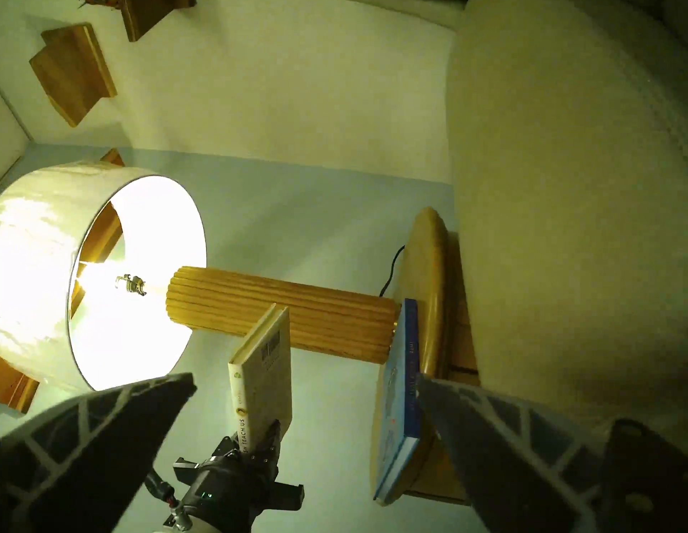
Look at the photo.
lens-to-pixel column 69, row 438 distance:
6 centimetres
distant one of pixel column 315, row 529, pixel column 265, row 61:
pixel column 265, row 61
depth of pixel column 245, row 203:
128 centimetres
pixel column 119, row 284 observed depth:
65 centimetres
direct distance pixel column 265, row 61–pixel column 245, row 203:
49 centimetres
